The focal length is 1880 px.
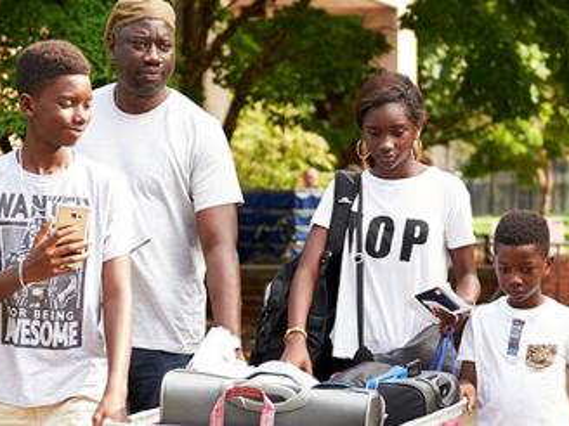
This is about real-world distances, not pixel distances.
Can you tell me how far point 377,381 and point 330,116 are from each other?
18.8 metres

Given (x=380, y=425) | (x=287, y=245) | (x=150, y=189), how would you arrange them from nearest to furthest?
1. (x=380, y=425)
2. (x=150, y=189)
3. (x=287, y=245)

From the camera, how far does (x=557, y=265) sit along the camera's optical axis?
72.2ft

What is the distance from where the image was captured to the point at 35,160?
15.6ft

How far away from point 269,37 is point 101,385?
14318 mm

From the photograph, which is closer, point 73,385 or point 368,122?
point 73,385

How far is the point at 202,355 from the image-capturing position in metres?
4.64

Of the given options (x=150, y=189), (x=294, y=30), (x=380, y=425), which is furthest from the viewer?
(x=294, y=30)

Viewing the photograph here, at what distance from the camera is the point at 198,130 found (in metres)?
5.34

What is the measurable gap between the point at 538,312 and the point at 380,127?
2.55 ft

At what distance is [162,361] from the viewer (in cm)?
535

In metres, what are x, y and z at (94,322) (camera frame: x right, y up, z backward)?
(-0.48, -0.28, -4.75)

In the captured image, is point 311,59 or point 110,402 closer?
point 110,402

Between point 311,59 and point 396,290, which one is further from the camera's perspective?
point 311,59

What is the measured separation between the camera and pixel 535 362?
5.74 metres

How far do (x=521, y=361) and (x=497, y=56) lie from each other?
40.0 feet

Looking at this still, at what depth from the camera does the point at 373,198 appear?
5.70 meters

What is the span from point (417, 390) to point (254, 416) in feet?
1.80

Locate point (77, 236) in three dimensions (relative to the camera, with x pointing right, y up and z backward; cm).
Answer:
(-49, -5, -443)

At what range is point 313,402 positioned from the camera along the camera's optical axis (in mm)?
4372

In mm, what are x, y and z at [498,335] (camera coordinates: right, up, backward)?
(660, -377, -5767)

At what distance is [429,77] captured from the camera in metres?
27.3

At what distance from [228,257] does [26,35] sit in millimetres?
8849
